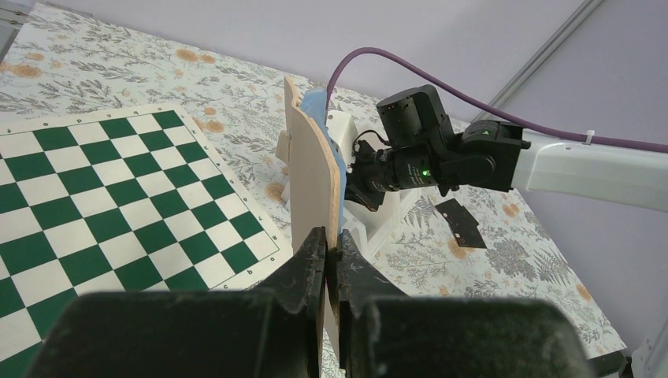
### Estimate the distance between the camera and the spot at x=464, y=85.
0.968 meters

### is the spot at x=563, y=74 more distant from the lens than the card holder at x=315, y=169
(Y/N)
Y

### Of the spot at x=137, y=264 and the spot at x=55, y=124, which lies nearer to the camera?
the spot at x=137, y=264

### What's the depth to the spot at x=95, y=255?
0.366 meters

### Tell me if the spot at x=627, y=176 is farther away than the spot at x=130, y=250. (Y/N)
N

### Not the pixel distance, the real one: how far is the spot at x=464, y=85 from the card holder at x=315, y=169?
0.956 meters

